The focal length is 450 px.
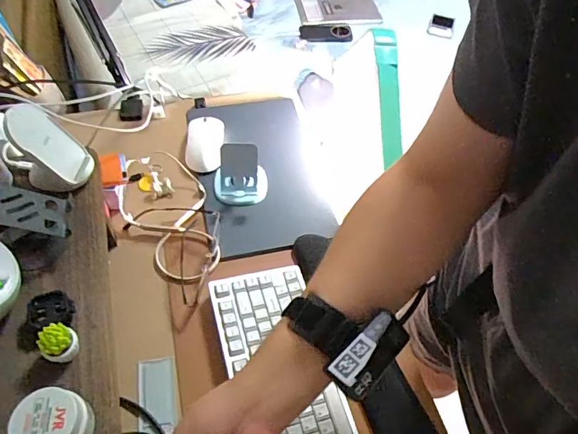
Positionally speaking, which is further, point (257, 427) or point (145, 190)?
point (145, 190)

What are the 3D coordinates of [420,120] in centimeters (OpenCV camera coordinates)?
(38.6, -28.2, 130.9)

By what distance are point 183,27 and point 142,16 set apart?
0.129 m

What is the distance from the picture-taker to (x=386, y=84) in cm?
78.8

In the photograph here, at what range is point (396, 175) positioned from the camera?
382 millimetres

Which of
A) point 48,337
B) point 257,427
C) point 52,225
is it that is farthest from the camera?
point 52,225

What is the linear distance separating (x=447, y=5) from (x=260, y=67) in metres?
0.694

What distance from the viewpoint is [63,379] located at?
0.468 metres

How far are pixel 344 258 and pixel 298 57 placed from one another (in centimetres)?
91.9

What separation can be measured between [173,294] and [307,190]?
0.428 metres

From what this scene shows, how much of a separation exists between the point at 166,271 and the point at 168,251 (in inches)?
1.37

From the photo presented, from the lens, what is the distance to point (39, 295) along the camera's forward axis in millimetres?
499

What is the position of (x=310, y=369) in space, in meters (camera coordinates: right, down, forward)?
(0.017, 0.122, 0.358)

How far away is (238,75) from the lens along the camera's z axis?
1015 mm

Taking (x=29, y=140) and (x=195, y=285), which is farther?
(x=195, y=285)

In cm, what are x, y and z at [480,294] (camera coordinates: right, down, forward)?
(20.5, 8.3, 47.7)

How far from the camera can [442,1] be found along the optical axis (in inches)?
53.94

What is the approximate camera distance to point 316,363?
0.359 metres

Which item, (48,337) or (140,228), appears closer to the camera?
(48,337)

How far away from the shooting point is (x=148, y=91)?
80.7 centimetres

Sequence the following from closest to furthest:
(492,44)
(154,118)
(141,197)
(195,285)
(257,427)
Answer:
1. (492,44)
2. (257,427)
3. (195,285)
4. (141,197)
5. (154,118)

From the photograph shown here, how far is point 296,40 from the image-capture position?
124.0cm

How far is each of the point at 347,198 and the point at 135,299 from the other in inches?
21.45
